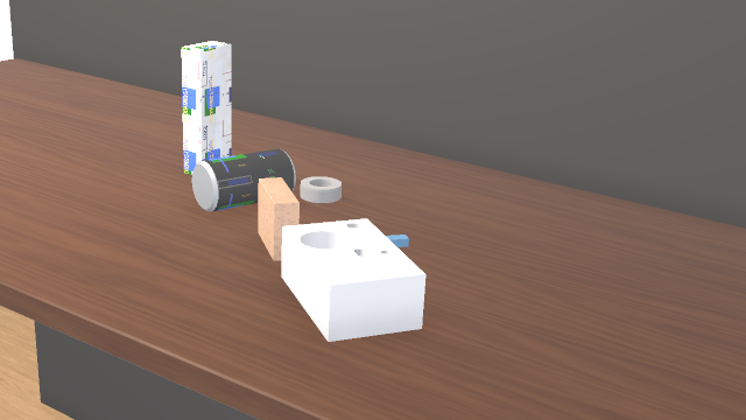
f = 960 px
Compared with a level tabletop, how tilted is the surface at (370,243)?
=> roughly 0°
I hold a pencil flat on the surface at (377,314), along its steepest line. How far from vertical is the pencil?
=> roughly 0°
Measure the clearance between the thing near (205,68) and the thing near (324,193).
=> roughly 14.6 cm
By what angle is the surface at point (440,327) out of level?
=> roughly 0°
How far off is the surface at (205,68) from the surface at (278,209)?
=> roughly 33.1 cm
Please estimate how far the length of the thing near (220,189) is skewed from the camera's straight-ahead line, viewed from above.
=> roughly 52°
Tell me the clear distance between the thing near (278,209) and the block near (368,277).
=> roughly 4.0 cm
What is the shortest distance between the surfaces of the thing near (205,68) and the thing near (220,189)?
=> roughly 8.7 cm
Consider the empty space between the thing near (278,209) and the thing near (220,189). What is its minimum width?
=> roughly 6.6 cm
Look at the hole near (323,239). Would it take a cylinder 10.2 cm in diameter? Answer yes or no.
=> no
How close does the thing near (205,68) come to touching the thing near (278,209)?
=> roughly 22.3 cm
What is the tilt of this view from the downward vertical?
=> roughly 70°
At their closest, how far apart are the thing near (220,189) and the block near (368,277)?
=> roughly 19.2 cm
